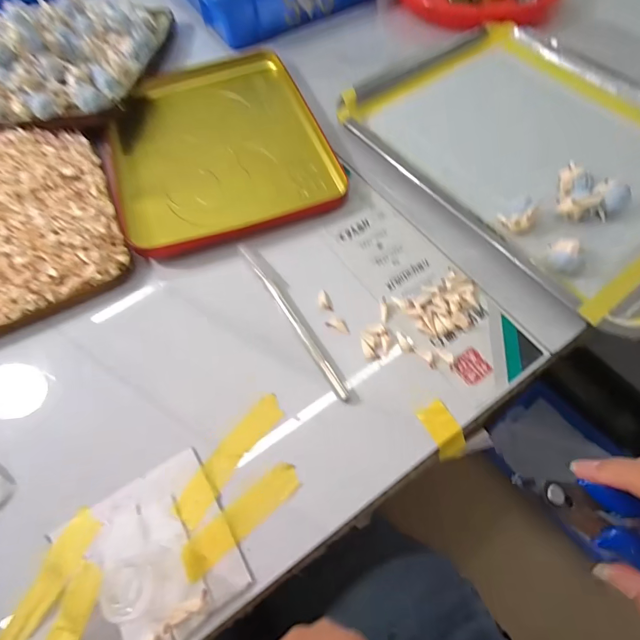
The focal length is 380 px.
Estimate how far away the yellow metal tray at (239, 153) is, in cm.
38.8
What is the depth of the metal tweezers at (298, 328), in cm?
29.2
